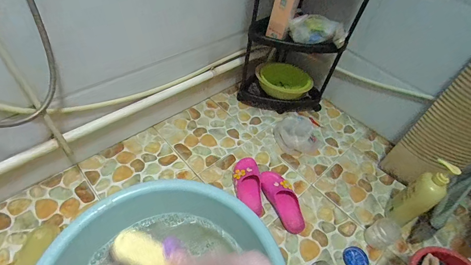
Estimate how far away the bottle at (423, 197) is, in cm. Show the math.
Endpoints: (391, 220), (455, 165)
Real size ~ 27.0 cm
Size in pixels = sqrt((455 - 391)**2 + (220 - 165)**2) = 84 px
Focal length ~ 270 px
Depth = focal length * real size / size in pixels = 270 * 27.0 / 84 = 86.8 cm
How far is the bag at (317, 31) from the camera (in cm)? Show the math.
Endpoints: (288, 27), (347, 34)
Real size ~ 21.2 cm
Size in pixels = sqrt((347 - 288)**2 + (34 - 27)**2) = 59 px
Depth = focal length * real size / size in pixels = 270 * 21.2 / 59 = 97.0 cm
